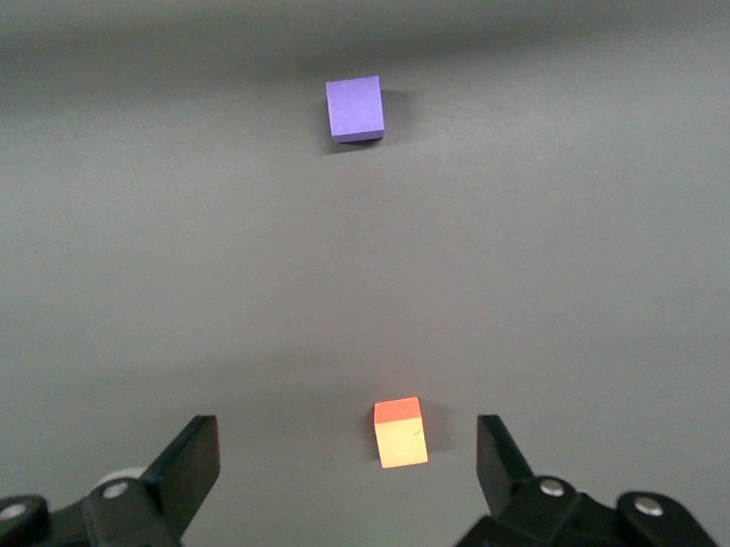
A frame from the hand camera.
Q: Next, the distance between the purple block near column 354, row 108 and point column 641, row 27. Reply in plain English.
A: The distance from the purple block near column 354, row 108 to point column 641, row 27 is 14.6 in.
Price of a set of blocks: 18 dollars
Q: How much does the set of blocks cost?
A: The set of blocks costs 18 dollars.
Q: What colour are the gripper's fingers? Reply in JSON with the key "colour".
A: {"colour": "black"}
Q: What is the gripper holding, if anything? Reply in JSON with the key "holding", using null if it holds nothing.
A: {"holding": null}
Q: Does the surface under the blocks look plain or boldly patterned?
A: The surface looks plain, with no bold pattern.
